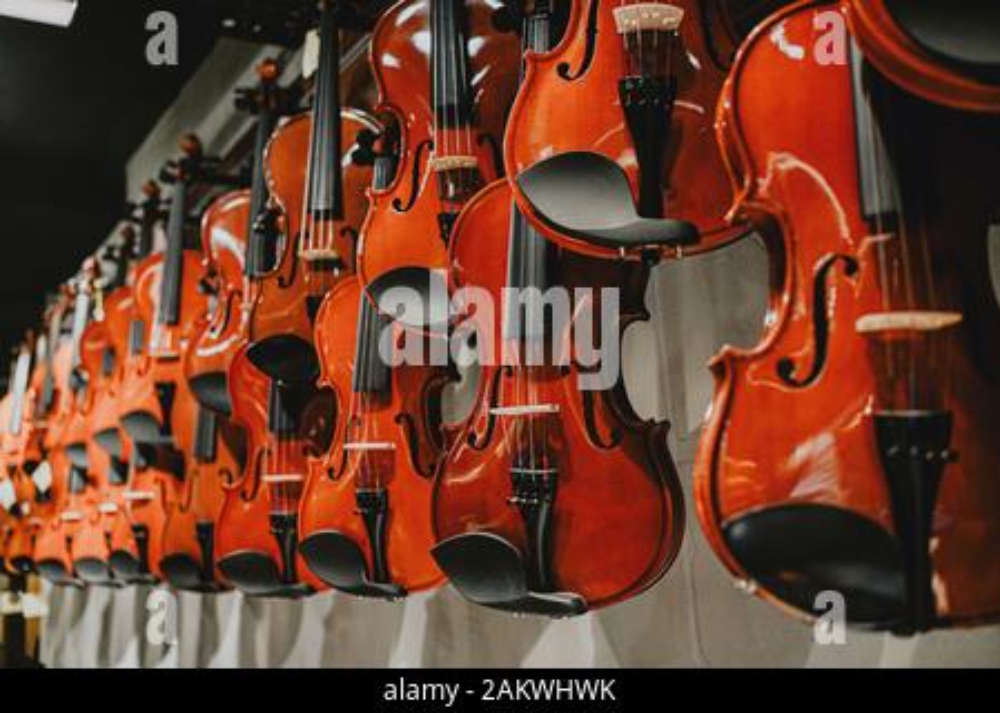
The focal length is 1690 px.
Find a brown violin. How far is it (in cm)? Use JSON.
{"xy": [370, 453], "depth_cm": 146.1}
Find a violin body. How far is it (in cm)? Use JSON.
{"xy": [562, 442], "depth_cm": 120.5}
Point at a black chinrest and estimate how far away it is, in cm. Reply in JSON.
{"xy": [597, 203], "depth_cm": 113.0}
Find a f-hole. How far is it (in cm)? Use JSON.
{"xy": [818, 324], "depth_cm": 99.6}
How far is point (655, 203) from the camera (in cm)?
113.4
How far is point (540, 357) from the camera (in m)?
1.221
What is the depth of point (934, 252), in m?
0.985
